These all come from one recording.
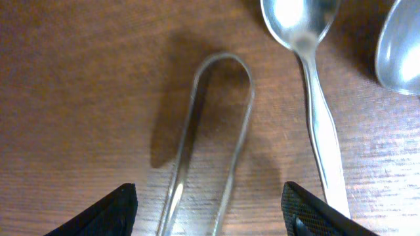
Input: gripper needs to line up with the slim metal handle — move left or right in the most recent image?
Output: right
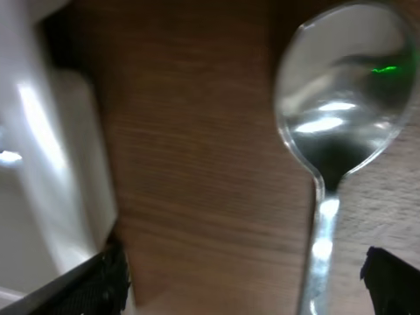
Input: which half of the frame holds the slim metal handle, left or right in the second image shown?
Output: right
